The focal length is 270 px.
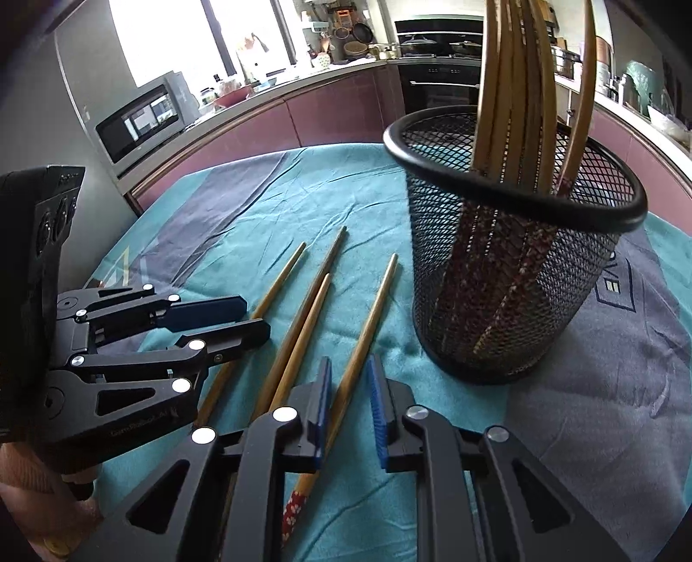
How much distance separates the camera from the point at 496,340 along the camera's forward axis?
8.5 cm

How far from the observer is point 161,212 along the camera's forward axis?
34.2 centimetres

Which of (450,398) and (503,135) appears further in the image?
(450,398)

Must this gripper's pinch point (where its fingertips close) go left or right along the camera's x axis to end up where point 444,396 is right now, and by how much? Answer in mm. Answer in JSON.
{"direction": "right", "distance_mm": 42}

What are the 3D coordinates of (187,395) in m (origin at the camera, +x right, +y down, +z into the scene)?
(-0.060, 0.036, 0.082)

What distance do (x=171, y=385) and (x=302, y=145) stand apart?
3.900 feet

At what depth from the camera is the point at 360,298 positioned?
15.4 cm

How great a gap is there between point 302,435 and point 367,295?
9.6 cm

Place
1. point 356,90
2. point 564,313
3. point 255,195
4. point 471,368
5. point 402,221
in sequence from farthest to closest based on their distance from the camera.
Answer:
1. point 356,90
2. point 255,195
3. point 402,221
4. point 471,368
5. point 564,313

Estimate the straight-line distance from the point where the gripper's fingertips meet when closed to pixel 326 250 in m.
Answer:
0.093

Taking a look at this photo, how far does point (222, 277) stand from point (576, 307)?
221mm

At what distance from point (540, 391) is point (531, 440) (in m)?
0.024

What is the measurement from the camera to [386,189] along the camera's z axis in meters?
0.219

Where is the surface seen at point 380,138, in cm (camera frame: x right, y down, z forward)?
(24.7, -123.0, 175.5)

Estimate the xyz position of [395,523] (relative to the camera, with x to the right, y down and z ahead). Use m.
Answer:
(0.019, 0.092, 0.078)

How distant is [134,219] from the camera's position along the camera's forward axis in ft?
1.460

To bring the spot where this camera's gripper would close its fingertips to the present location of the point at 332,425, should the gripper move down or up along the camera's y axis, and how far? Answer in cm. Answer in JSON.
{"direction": "down", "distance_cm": 2.0}

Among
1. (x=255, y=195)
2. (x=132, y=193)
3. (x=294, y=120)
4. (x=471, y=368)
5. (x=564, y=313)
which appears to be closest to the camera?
(x=564, y=313)

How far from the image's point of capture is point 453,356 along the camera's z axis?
4.23 inches

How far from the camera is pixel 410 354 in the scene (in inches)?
4.93

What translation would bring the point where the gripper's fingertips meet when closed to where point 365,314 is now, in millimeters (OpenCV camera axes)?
(8, -28, 17)

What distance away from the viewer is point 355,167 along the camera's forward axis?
254mm

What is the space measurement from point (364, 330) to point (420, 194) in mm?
81

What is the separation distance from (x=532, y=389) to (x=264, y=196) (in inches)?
11.36

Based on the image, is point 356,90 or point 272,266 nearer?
point 272,266

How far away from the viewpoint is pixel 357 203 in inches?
8.45
